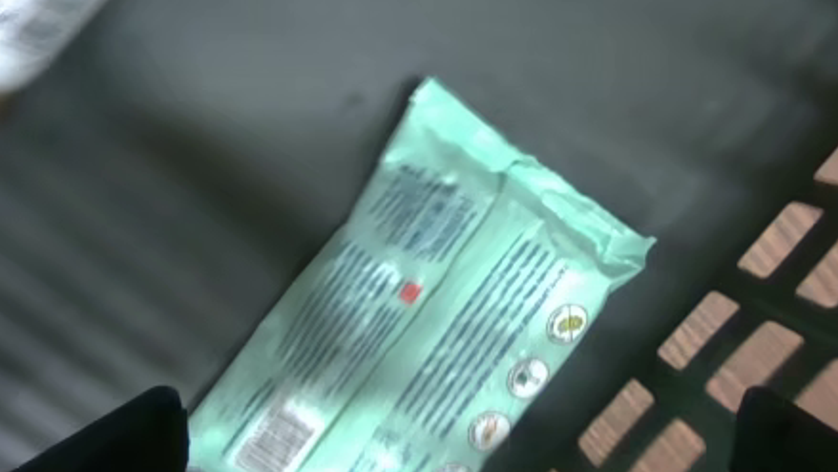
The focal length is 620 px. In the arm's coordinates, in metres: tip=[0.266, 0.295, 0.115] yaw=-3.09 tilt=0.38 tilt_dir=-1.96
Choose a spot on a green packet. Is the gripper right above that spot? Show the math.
Green packet: at (405, 350)
Spot straight below the gripper: (397, 287)
Offset right in the image ≈ 0.002 m
Offset up in the image ≈ -0.018 m
Image right, in the arm's axes = (cos(yaw), sin(yaw)) = (cos(-3.09), sin(-3.09)) = (-0.999, -0.052)
Image up, in the arm's axes = (-sin(yaw), cos(yaw)) = (0.052, -0.999)
Move = offset right × image right + offset up × image up = 0.002 × (-0.999, -0.052) + (-0.018) × (0.052, -0.999) = (-0.003, 0.018) m
Target = tip + move = (0.266, 0.295) + (-0.003, 0.018) = (0.263, 0.313) m
Distance to move = √((-0.003)² + 0.018²) = 0.018 m
Lined up (within 0.02 m)? 0.018 < 0.02, so yes
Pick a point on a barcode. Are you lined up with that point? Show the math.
Barcode: at (275, 448)
Spot straight below the gripper: (397, 287)
Offset right in the image ≈ -0.036 m
Offset up in the image ≈ -0.048 m
Image right, in the arm's axes = (cos(yaw), sin(yaw)) = (cos(-3.09), sin(-3.09)) = (-0.999, -0.052)
Image up, in the arm's axes = (-sin(yaw), cos(yaw)) = (0.052, -0.999)
Move = offset right × image right + offset up × image up = -0.036 × (-0.999, -0.052) + (-0.048) × (0.052, -0.999) = (0.033, 0.050) m
Target = tip + move = (0.266, 0.295) + (0.033, 0.050) = (0.299, 0.345) m
Distance to move = √(0.033² + 0.050²) = 0.060 m
Lined up (within 0.02 m)? 0.060 ≥ 0.02, so no
